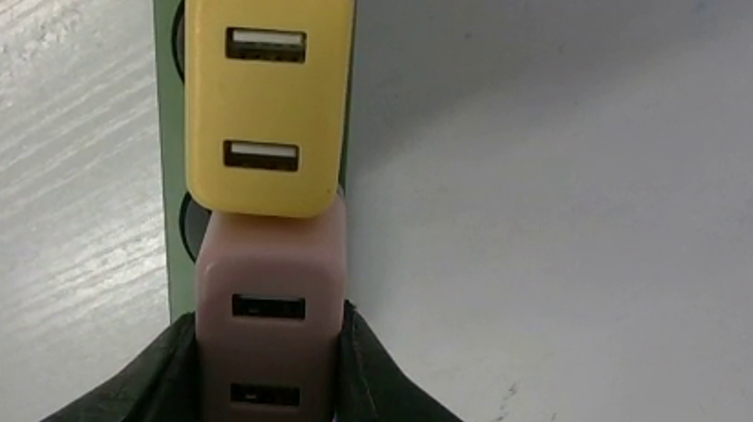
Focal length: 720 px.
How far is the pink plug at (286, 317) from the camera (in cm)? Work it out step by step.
Physical size ~ 2.5 cm
Endpoints: (198, 315), (342, 319)
Size in pixels = sqrt((342 - 198)**2 + (319 - 315)**2) = 144 px
Distance = focal length * physical size / size in pixels = 720 * 2.5 / 144 = 12.5 cm
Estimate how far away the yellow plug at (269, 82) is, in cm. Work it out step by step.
Physical size ~ 2.5 cm
Endpoints: (185, 76), (345, 89)
Size in pixels = sqrt((345 - 185)**2 + (89 - 76)**2) = 161 px
Distance = focal length * physical size / size in pixels = 720 * 2.5 / 161 = 11.2 cm
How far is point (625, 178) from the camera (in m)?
0.199
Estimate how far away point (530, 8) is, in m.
0.181
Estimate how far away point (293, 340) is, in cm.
12.7
